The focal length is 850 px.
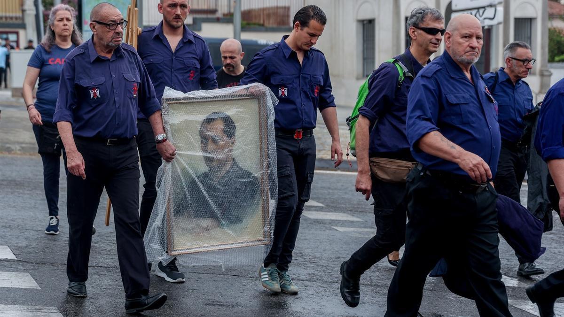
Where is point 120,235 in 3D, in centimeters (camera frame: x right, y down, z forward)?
(-98, 47, 520)

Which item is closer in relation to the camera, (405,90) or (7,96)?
(405,90)

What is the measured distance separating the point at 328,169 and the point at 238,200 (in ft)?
24.1

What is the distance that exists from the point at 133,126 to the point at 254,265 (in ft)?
6.24

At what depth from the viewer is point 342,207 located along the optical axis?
32.1ft

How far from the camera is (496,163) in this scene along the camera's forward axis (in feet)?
14.7

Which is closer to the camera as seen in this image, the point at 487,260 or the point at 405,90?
the point at 487,260

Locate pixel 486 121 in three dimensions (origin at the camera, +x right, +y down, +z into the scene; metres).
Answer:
(1.06, -0.19, 4.44)

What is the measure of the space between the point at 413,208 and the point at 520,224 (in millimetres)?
581

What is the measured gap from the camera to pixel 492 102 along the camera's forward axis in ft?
15.1

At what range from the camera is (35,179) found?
1070 cm

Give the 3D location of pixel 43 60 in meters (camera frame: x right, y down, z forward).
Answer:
(-2.05, -0.85, 7.34)

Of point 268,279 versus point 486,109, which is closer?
point 486,109

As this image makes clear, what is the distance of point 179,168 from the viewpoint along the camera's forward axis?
18.4ft

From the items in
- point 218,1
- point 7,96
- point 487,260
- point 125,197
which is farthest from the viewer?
point 218,1

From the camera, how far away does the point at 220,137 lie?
18.8 feet

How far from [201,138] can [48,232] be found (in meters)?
2.54

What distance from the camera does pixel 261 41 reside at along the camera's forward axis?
25484 millimetres

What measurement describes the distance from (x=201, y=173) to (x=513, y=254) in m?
3.31

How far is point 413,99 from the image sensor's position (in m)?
4.44

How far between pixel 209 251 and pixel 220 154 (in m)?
0.66

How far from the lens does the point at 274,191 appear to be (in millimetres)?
5734

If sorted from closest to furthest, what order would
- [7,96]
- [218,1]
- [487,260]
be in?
[487,260], [7,96], [218,1]
